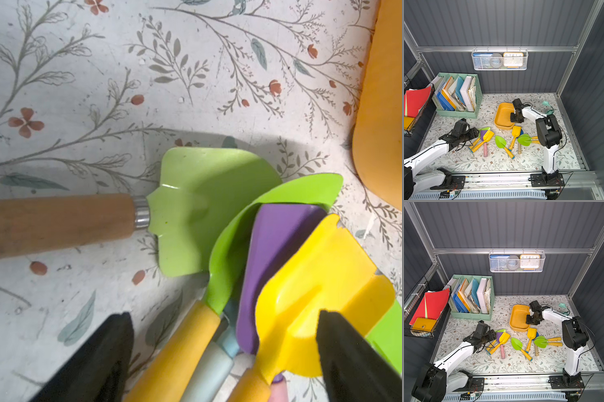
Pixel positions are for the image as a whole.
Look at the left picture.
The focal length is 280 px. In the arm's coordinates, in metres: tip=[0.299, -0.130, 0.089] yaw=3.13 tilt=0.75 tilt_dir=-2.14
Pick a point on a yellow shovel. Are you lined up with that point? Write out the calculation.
Yellow shovel: pixel (318, 294)
Where the gripper would land if lowered straight down: (163, 280)
Error right in the image ≈ 0.085 m
Error up in the image ≈ -0.010 m
Image right, in the arm's axes = (cos(yaw), sin(yaw)) = (cos(3.13), sin(3.13)) = (-1.000, 0.012)
Image up, in the arm's axes = (-sin(yaw), cos(yaw)) = (-0.012, -1.000)
Move = error right * image right + error up * image up = 0.085 * (-1.000, 0.012) + (-0.010) * (-0.012, -1.000) = (-0.085, 0.011) m
Target = tip + move = (0.299, -0.130) + (-0.085, 0.011) = (0.214, -0.119) m
Length of the move = sqrt((-0.085)^2 + 0.011^2) = 0.086 m
Lined up (within 0.02 m)? 0.086 >= 0.02, so no
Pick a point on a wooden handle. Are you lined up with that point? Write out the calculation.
Wooden handle: pixel (19, 227)
Where the gripper would land if lowered straight down: (163, 280)
Error right in the image ≈ -0.067 m
Error up in the image ≈ 0.031 m
Image right, in the arm's axes = (cos(yaw), sin(yaw)) = (cos(3.13), sin(3.13)) = (-1.000, 0.012)
Image up, in the arm's axes = (-sin(yaw), cos(yaw)) = (-0.012, -1.000)
Move = error right * image right + error up * image up = -0.067 * (-1.000, 0.012) + 0.031 * (-0.012, -1.000) = (0.067, -0.032) m
Target = tip + move = (0.299, -0.130) + (0.067, -0.032) = (0.366, -0.162) m
Length of the move = sqrt(0.067^2 + (-0.032)^2) = 0.074 m
Lined up (within 0.02 m)? 0.074 >= 0.02, so no
